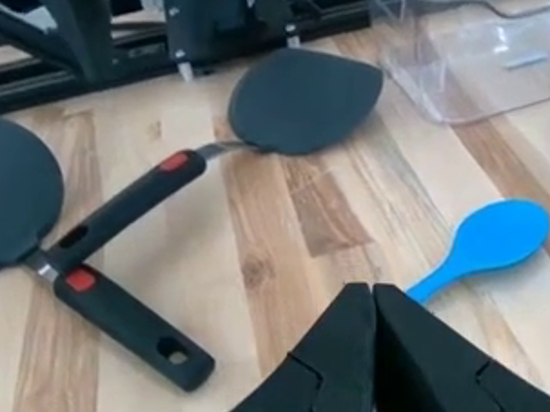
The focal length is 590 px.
To fit around the handle at <91, 294>, the fingers should spread 24 mm.
The Euclidean distance from the handle at <91, 294> to the blue spoon at <503, 231> measures 240 mm.
